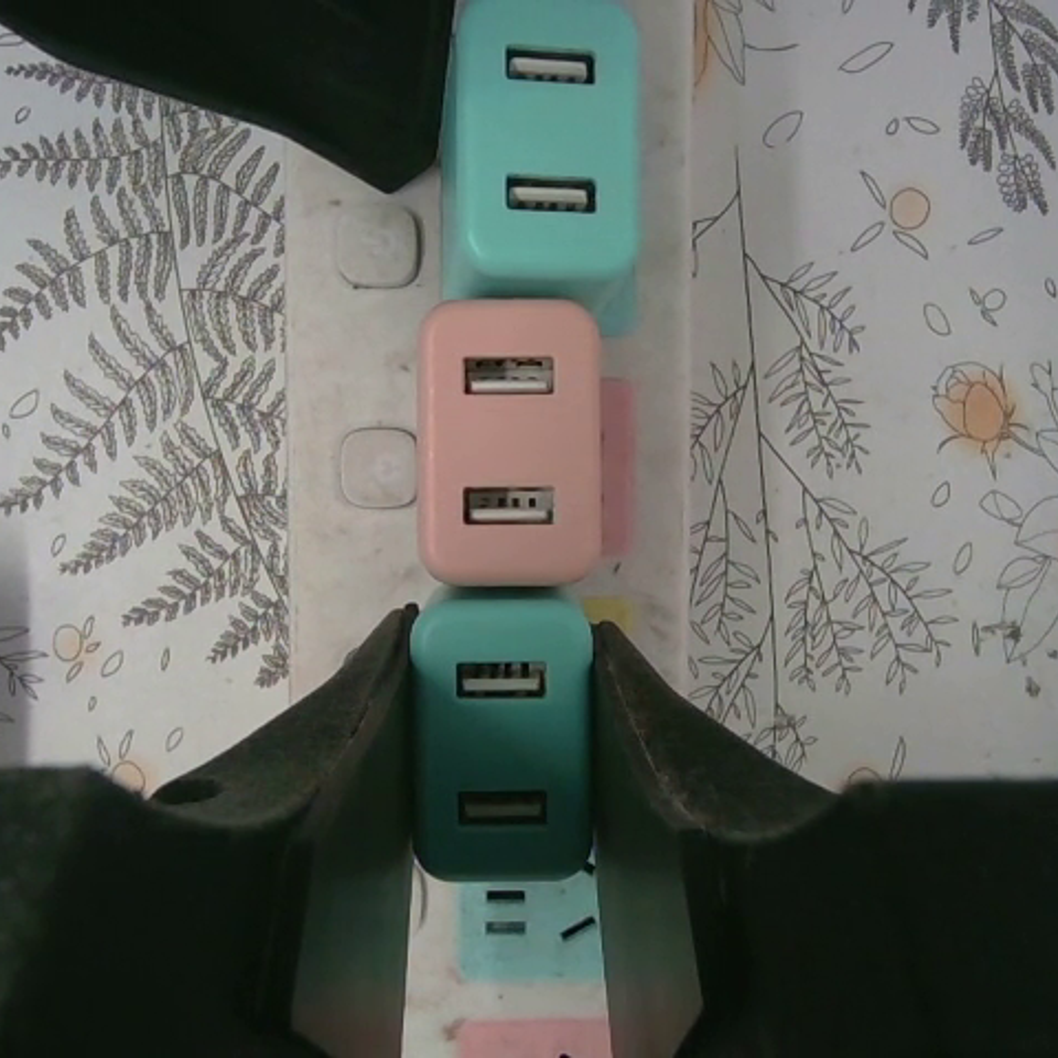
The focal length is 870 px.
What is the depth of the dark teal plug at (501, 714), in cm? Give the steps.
Actual size ≈ 4.0 cm
Edges: (501, 591), (501, 878)
Apparent size = 878 − 591 = 287 px
Depth = focal length × actual size / apparent size = 870 × 4.0 / 287 = 12.1 cm
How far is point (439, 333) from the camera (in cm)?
11.9
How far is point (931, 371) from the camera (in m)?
0.197
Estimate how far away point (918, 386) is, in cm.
19.7
